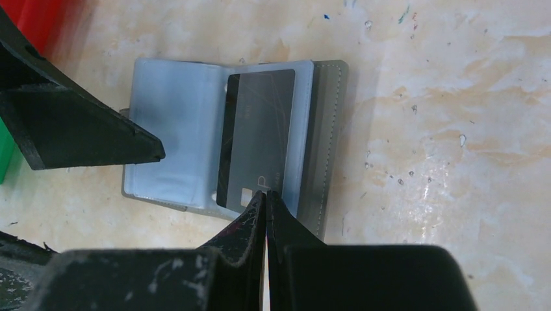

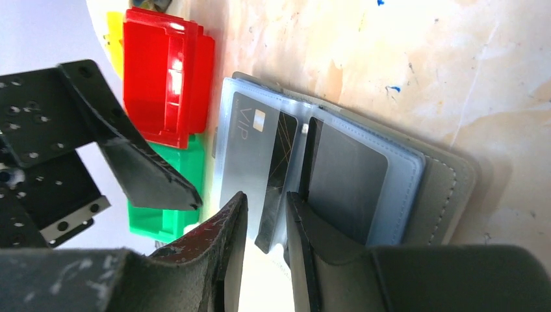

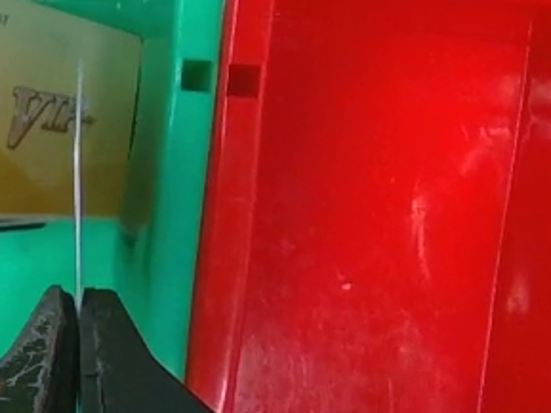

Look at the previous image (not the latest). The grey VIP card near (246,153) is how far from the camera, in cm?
16.3cm
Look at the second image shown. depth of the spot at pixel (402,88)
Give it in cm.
9.8cm
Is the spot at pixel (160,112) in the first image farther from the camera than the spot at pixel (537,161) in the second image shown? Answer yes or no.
yes
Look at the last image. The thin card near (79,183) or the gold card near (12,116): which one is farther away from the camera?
the thin card
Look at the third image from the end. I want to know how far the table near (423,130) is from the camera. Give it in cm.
15.8cm
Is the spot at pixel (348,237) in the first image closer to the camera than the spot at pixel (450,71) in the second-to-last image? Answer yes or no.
no
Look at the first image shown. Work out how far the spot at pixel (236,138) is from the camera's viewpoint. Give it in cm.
17.2cm
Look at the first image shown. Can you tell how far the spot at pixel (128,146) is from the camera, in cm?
15.8cm
